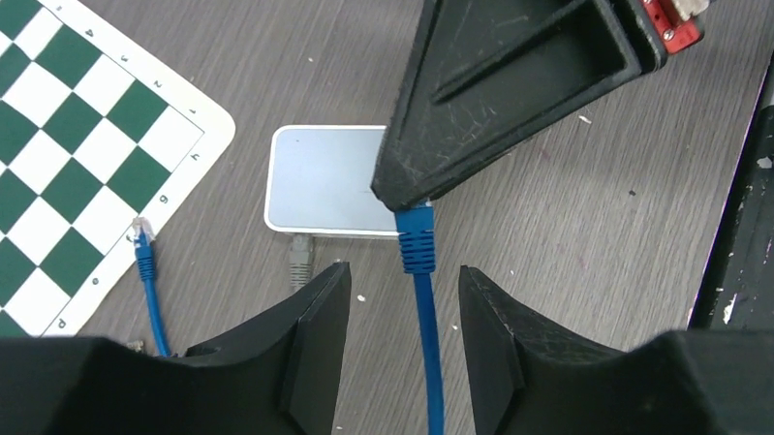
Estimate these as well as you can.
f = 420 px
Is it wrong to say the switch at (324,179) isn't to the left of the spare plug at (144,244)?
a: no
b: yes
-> a
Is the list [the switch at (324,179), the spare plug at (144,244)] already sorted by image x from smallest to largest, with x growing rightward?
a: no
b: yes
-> a
